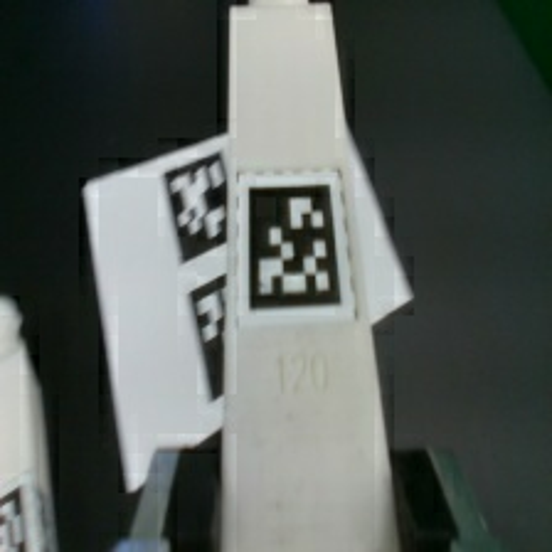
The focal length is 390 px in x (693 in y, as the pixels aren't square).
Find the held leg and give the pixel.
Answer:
(296, 272)

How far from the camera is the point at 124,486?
225 mm

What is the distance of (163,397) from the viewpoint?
9.62 inches

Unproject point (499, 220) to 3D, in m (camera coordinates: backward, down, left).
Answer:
(-0.347, -0.026, -0.194)

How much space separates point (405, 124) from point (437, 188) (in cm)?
4.7

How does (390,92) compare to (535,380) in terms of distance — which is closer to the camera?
(535,380)

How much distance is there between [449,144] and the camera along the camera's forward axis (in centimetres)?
36.7

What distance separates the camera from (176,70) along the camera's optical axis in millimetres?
335

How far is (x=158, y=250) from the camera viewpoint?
276 millimetres

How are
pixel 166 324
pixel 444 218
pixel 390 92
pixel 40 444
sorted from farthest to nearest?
1. pixel 390 92
2. pixel 444 218
3. pixel 166 324
4. pixel 40 444

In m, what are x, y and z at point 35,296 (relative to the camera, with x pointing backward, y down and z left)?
(-0.250, 0.009, 0.156)

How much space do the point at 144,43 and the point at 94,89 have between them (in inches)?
1.96

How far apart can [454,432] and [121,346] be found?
0.747 ft

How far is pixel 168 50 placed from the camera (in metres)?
0.341

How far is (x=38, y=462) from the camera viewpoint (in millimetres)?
203

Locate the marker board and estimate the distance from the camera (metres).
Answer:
[149, 272], 0.269 metres

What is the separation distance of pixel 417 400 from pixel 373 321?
0.043 m

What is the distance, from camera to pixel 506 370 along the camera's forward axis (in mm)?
298

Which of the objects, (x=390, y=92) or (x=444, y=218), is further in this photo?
(x=390, y=92)
